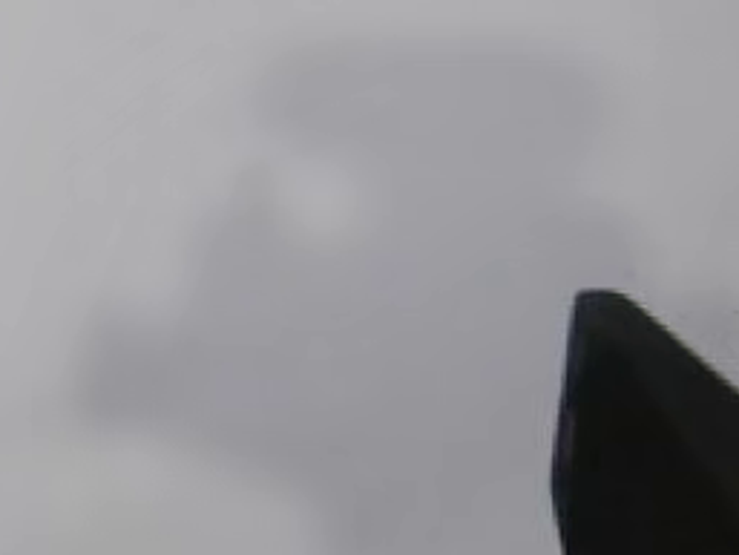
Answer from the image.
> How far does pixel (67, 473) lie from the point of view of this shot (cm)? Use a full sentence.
The camera is separated from pixel (67, 473) by 35.2 cm.
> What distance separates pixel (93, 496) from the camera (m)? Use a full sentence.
The range from the camera to pixel (93, 496) is 0.350 m.
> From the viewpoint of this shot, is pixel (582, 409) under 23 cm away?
yes
